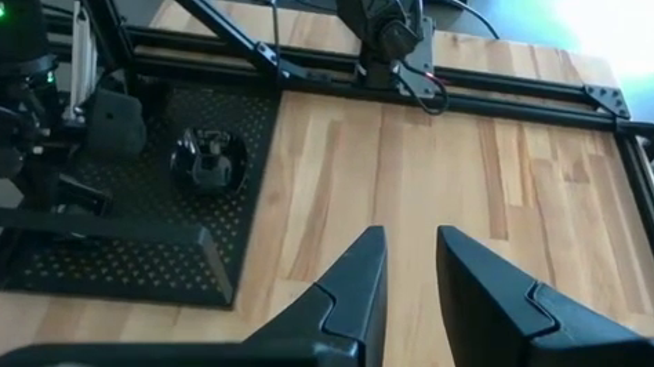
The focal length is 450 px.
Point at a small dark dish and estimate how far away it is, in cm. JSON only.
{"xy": [210, 160], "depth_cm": 52.0}
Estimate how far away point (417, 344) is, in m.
0.46
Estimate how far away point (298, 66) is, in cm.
66.3
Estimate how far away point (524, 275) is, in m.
0.08
